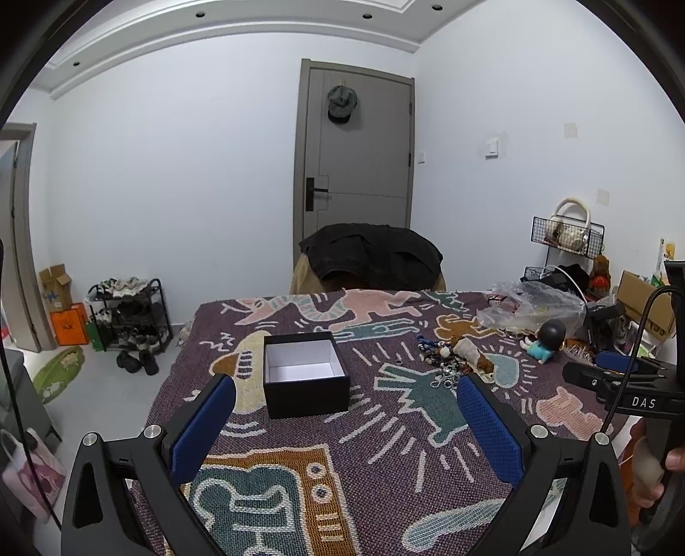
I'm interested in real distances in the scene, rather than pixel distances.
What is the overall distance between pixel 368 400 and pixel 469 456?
0.159 metres

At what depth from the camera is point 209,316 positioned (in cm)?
53.4

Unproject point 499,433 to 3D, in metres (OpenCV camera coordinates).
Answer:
(0.053, 0.047, 0.070)

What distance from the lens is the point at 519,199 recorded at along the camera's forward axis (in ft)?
3.089

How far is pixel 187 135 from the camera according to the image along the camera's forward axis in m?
1.298

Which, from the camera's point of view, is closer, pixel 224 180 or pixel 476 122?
pixel 476 122

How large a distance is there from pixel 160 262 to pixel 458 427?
1988 mm

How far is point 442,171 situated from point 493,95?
2.081 ft

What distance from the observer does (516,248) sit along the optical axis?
100.5cm

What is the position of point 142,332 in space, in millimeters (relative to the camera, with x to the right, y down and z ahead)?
(-1459, 256, 1479)

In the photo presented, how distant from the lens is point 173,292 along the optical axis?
1662mm

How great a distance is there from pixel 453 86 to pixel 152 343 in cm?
263.8

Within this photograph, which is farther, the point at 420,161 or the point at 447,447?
the point at 420,161

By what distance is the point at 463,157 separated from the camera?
125.6cm

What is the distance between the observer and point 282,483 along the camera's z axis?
211 mm

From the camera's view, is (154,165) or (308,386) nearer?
(308,386)

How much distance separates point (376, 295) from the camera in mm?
666
